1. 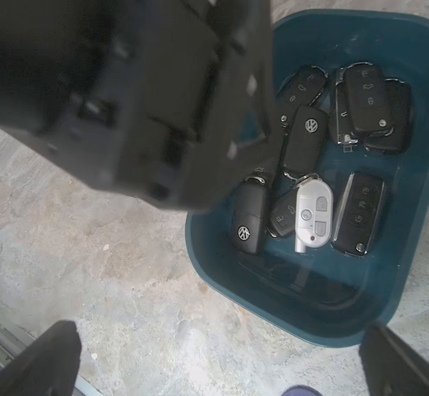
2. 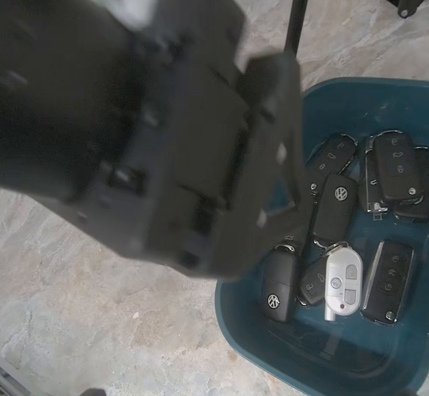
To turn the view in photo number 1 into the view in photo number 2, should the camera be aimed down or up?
up
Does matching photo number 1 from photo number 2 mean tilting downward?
yes
